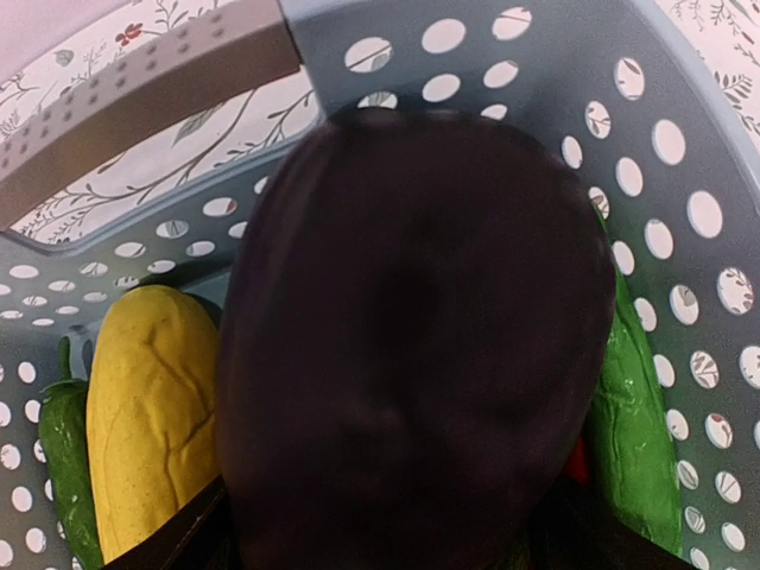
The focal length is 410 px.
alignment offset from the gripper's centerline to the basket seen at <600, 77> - right by 4.5 centimetres, up by 9.7 centimetres
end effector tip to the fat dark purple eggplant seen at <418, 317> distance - 5.5 centimetres
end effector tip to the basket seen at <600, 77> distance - 10.8 centimetres
